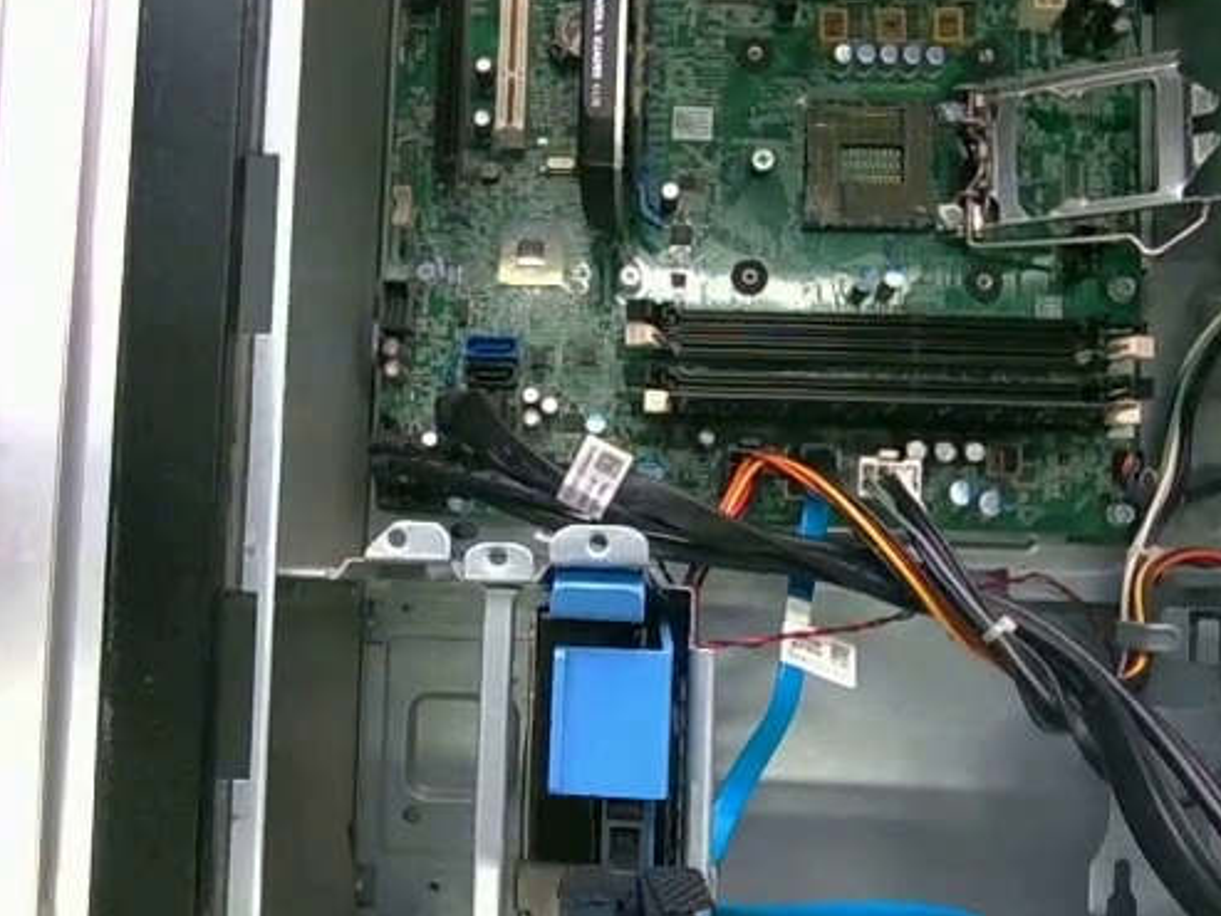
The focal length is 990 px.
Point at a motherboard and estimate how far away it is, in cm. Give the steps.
Pixel: (694, 231)
Edges: (386, 228), (1132, 235)
Size in pixels = √((1132 - 386)² + (235 - 228)²) = 746 px
Real size ≈ 23.1 cm
Distance from the camera = focal length · real size / size in pixels = 990 · 23.1 / 746 = 30.7 cm
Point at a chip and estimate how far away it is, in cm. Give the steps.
Pixel: (870, 152)
Edges: (806, 165), (932, 165)
Size in pixels = 932 - 806 = 126 px
Real size ≈ 4.0 cm
Distance from the camera = focal length · real size / size in pixels = 990 · 4.0 / 126 = 31.4 cm
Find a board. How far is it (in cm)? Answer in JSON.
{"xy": [744, 58], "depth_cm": 32.1}
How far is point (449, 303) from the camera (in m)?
0.322
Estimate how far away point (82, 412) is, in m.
0.348
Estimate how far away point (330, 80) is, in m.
0.217
